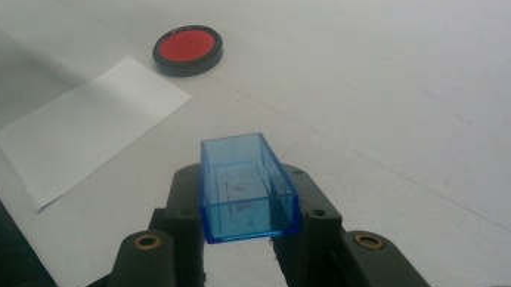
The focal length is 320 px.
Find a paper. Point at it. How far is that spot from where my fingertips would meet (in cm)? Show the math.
Where the fingertips would meet: at (234, 191), depth ≈ 11.2 cm
Paper: at (58, 144), depth ≈ 27.2 cm
Ahead = object depth − fingertip depth = 27.2 − 11.2 = 16.0 cm
Right of the fingertips ≈ -13.7 cm
Down from the fingertips ≈ -3.1 cm
Total distance = √(ahead² + right² + down²) = √(16.0² + (-13.7)² + (-3.1)²) = 21.3 cm
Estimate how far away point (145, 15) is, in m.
0.39
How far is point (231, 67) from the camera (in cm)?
30.1
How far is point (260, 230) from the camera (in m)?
0.08
